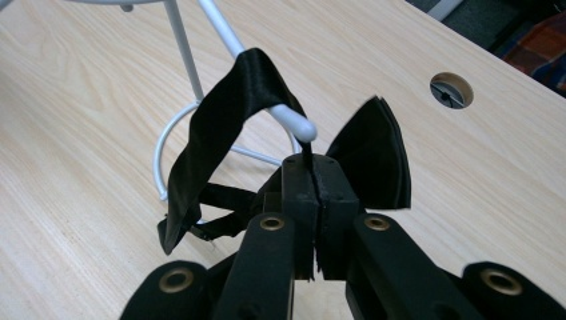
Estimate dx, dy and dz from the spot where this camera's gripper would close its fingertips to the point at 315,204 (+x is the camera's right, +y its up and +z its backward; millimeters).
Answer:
(0, -6, 34)

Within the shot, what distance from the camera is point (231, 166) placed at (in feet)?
0.897

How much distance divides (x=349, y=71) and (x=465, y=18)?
4.077ft

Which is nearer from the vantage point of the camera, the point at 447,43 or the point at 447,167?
the point at 447,167

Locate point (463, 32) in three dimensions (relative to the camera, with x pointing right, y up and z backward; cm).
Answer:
(74.8, 52.5, -118.7)

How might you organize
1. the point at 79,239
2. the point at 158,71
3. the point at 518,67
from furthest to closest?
the point at 518,67 > the point at 158,71 > the point at 79,239

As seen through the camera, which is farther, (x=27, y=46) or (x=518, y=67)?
(x=518, y=67)

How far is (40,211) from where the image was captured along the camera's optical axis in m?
0.247

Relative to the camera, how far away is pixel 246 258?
0.059 m

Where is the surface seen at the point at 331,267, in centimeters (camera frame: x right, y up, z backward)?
(1.4, -3.0, -8.2)

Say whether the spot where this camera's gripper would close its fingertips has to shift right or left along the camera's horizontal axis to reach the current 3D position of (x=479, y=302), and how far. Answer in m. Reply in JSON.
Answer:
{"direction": "right", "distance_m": 0.028}

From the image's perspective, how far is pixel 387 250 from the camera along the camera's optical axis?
0.201 ft

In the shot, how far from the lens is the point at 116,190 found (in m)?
0.258

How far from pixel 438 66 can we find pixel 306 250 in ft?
1.104

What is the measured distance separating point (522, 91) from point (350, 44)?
20.4 cm

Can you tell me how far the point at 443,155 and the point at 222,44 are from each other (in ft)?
0.871

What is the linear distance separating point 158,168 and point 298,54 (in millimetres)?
195

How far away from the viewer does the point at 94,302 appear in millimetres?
224

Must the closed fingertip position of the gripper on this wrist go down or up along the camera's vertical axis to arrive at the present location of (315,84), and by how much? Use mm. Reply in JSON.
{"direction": "up", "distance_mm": 88}

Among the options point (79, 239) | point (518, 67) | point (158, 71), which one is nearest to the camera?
point (79, 239)

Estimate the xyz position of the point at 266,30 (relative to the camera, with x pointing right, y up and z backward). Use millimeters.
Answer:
(-19, 152, -339)

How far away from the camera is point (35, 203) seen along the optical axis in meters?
0.250

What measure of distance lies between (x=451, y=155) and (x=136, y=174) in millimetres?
306

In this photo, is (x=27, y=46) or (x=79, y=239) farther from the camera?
(x=27, y=46)

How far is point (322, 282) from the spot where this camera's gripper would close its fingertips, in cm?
16.0

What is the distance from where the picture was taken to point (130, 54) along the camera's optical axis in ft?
1.033

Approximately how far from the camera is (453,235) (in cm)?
26.1
